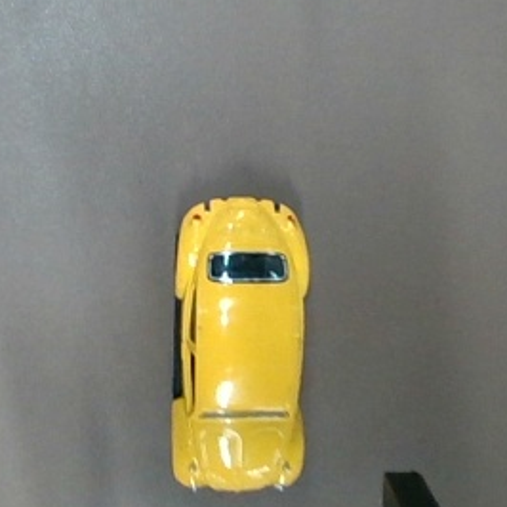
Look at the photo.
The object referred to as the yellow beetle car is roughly 0.11 meters long.
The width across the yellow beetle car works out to 0.04 meters.
